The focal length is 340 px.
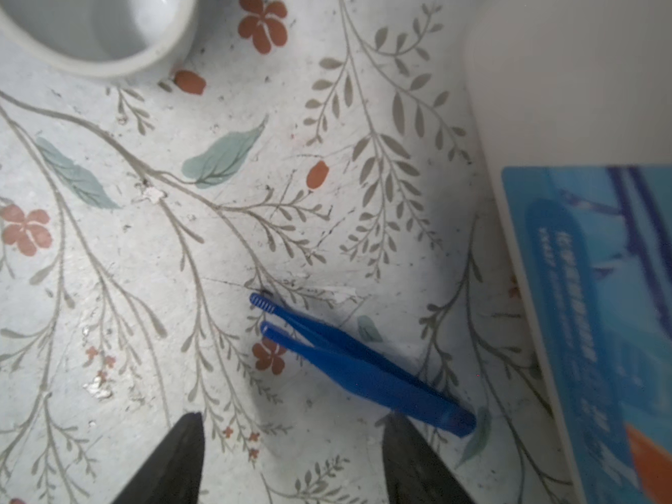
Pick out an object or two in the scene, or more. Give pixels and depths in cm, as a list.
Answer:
- blue label (670,311): 8.3 cm
- small white dish (91,0): 8.9 cm

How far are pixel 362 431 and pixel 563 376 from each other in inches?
2.90

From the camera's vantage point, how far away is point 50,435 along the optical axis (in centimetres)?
10.8

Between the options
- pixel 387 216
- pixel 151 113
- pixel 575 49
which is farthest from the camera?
pixel 387 216

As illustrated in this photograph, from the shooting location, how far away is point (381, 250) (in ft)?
0.42

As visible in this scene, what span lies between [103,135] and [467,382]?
15.8 centimetres

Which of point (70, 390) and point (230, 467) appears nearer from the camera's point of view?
point (70, 390)

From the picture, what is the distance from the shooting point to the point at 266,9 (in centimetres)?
10.3

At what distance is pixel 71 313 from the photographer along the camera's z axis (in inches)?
4.06

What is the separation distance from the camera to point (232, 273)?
115mm

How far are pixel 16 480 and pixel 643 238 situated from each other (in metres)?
0.19

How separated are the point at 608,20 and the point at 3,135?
5.97 inches

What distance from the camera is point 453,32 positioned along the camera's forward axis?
121 millimetres

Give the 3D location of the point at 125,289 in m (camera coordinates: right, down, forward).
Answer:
(-0.070, 0.012, 0.106)

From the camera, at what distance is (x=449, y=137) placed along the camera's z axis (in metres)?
0.13

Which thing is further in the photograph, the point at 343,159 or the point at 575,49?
the point at 343,159

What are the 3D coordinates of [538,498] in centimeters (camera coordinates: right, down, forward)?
(9.0, 10.4, 17.1)

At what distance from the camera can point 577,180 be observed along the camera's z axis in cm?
9.0
